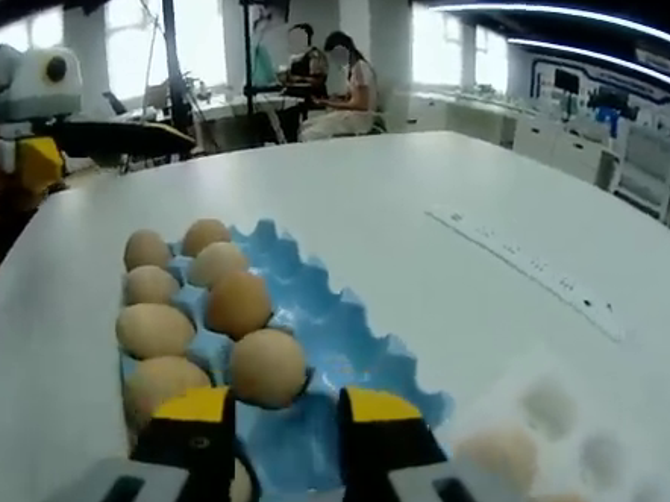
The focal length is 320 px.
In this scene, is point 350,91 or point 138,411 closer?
point 138,411

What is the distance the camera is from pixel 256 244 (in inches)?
11.03

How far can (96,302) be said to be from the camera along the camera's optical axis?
21.8 cm

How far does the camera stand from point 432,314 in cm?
23.5

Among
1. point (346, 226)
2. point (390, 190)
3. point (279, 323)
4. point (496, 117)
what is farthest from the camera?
point (496, 117)

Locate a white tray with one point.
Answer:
(526, 367)

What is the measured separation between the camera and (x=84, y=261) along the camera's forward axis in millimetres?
269

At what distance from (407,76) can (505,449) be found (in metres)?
4.66

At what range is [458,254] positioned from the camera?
31.3cm

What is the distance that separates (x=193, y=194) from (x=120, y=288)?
0.23m

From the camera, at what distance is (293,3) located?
3559 mm

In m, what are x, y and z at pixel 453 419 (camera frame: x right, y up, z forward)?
(0.058, -0.077, 0.126)

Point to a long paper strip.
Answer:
[526,264]

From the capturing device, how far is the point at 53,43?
214.5 centimetres

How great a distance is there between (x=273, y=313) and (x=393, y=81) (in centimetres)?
439.7

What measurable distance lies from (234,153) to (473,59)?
21.537ft

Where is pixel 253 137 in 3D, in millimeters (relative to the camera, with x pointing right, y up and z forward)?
(-532, 769, 1999)

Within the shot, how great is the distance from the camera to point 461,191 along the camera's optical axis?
469 millimetres

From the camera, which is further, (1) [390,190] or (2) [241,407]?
(1) [390,190]

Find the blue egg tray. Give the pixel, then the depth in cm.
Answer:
[322,322], 19.1 cm
